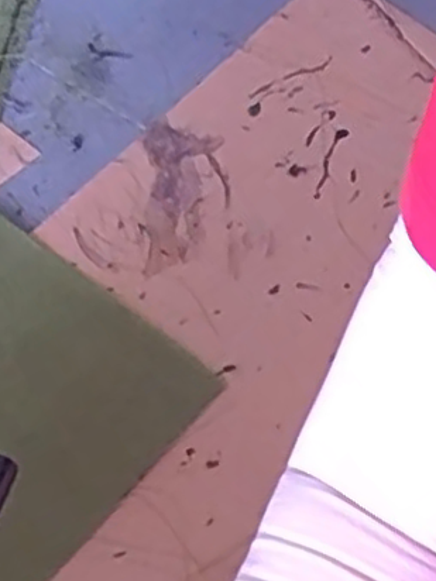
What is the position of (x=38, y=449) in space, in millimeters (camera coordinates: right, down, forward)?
(-159, 142, 815)

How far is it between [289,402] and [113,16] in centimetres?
59.6

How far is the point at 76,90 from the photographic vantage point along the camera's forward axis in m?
1.082

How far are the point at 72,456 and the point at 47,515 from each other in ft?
0.196

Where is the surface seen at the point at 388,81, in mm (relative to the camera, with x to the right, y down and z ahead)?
(201, -247, 1036)

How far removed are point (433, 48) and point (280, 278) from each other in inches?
14.75

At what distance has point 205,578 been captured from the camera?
0.745m

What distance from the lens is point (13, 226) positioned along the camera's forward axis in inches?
38.16

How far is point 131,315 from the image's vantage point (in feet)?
2.969

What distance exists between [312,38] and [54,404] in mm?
549

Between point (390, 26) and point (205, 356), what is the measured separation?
0.503 metres

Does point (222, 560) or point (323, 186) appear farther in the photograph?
point (323, 186)

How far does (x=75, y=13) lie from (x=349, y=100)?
0.384 m

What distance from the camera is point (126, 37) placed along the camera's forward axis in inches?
44.77

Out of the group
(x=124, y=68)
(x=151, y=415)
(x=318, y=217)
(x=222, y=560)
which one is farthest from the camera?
(x=124, y=68)

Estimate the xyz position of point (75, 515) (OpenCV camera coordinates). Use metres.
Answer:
(-0.121, 0.193, 0.775)

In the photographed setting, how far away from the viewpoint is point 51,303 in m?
0.920

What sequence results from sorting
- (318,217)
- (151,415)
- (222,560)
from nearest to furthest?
(222,560) < (151,415) < (318,217)

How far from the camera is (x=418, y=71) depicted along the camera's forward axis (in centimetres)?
103.5

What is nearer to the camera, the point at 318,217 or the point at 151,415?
the point at 151,415

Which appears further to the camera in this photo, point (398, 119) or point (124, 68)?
point (124, 68)

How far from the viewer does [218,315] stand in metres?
0.887

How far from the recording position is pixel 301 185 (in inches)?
38.30
